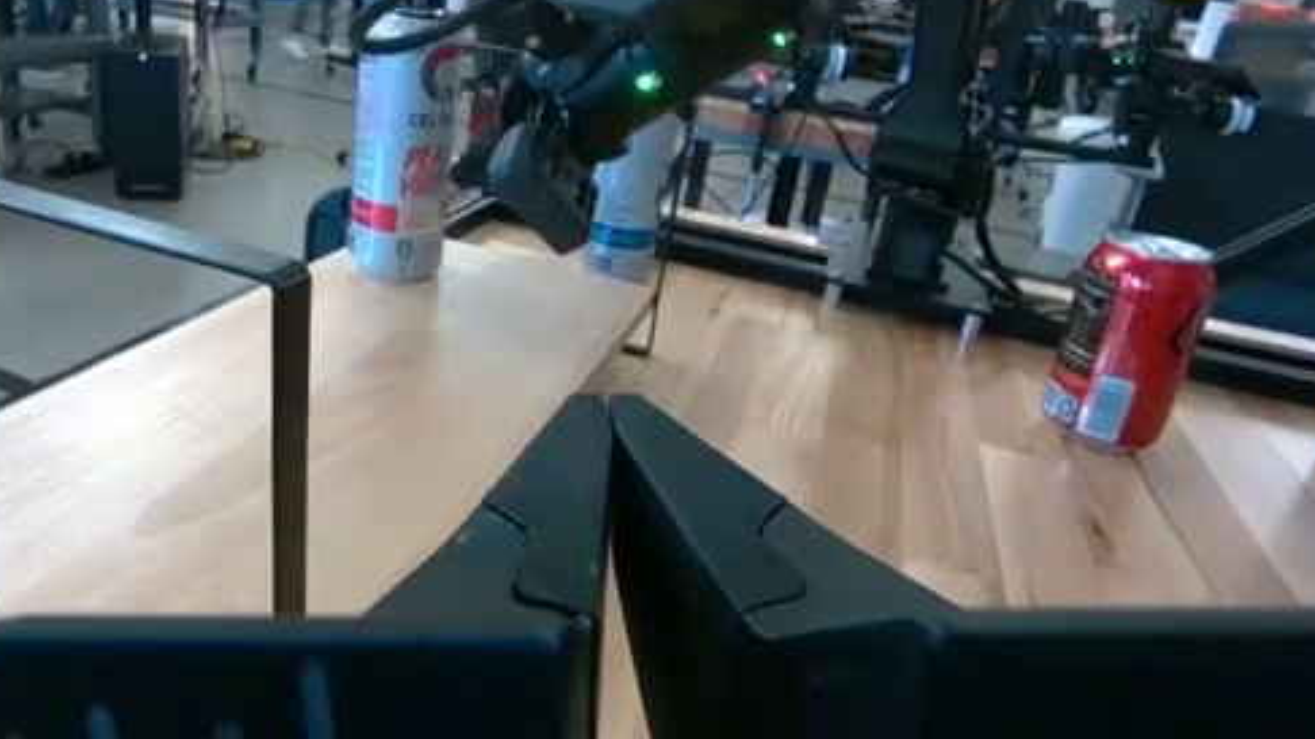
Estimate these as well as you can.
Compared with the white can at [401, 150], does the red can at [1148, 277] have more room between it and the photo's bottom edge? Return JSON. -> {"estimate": "no"}
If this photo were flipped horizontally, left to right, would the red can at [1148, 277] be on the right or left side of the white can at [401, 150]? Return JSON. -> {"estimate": "left"}
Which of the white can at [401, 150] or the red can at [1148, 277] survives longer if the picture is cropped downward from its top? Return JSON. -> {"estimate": "the red can"}
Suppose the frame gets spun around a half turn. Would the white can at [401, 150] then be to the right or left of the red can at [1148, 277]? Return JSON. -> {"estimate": "right"}
